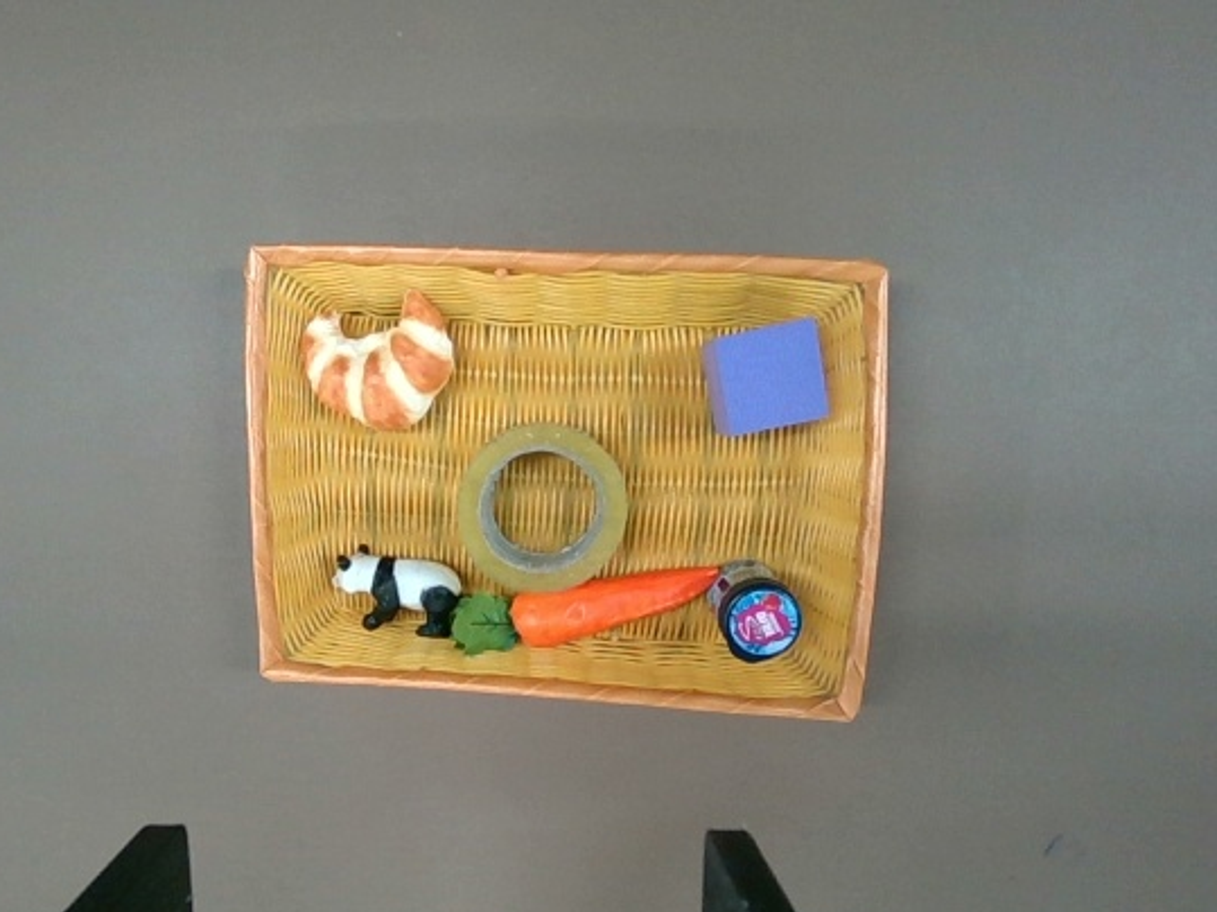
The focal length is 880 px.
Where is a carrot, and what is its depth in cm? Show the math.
Pixel: (552, 619)
Opposite edges: (514, 624), (709, 586)
Size in pixels = sqrt((709 - 514)**2 + (624 - 586)**2) = 199 px
Real size ~ 13.4 cm
Distance = focal length * real size / size in pixels = 880 * 13.4 / 199 = 59.3 cm
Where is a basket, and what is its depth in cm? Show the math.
Pixel: (581, 339)
Opposite edges: (252, 471), (882, 490)
Size in pixels = sqrt((882 - 252)**2 + (490 - 471)**2) = 630 px
Real size ~ 39.8 cm
Distance = focal length * real size / size in pixels = 880 * 39.8 / 630 = 55.6 cm
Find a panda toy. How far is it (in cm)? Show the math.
Pixel: (400, 585)
Opposite edges: (332, 580), (451, 606)
Size in pixels = sqrt((451 - 332)**2 + (606 - 580)**2) = 122 px
Real size ~ 8.6 cm
Distance = focal length * real size / size in pixels = 880 * 8.6 / 122 = 62.0 cm
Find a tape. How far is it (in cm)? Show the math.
Pixel: (522, 570)
Opposite edges: (459, 509), (626, 509)
Size in pixels = 626 - 459 = 167 px
Real size ~ 11.1 cm
Distance = focal length * real size / size in pixels = 880 * 11.1 / 167 = 58.5 cm
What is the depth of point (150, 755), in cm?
67.4
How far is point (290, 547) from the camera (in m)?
0.604
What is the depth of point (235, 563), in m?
0.646
